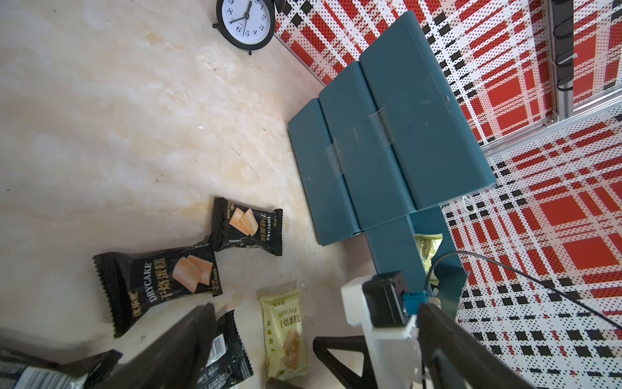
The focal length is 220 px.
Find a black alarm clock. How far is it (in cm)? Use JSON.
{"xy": [247, 22], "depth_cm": 34.2}
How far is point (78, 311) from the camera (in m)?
0.14
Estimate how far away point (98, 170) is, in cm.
17.8
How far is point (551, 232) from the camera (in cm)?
62.4
